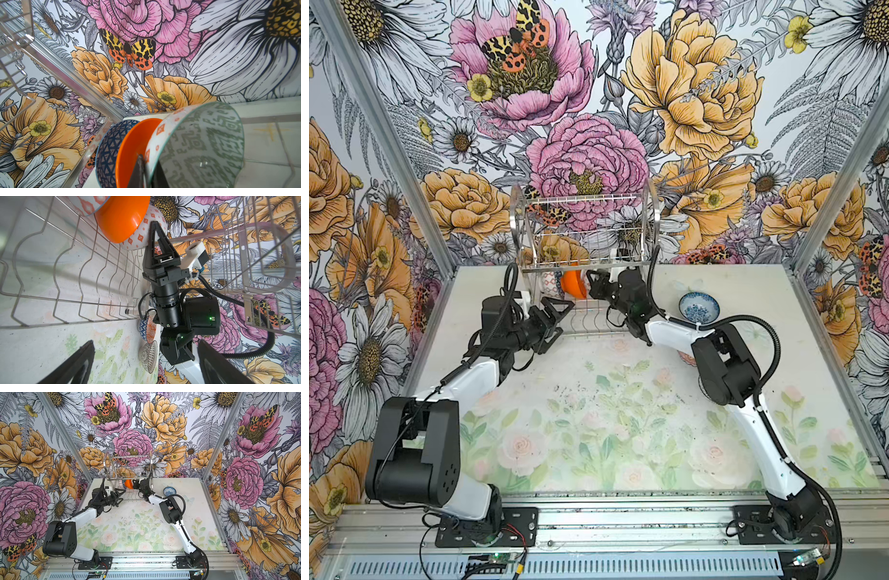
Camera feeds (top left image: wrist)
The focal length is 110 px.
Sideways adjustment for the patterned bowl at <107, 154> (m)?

Estimate: 0.058 metres to the left.

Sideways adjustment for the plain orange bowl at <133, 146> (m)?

Estimate: 0.016 metres to the left.

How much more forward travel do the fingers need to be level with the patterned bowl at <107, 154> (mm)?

Estimated 44 millimetres.

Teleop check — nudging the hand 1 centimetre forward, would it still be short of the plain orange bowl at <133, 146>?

yes

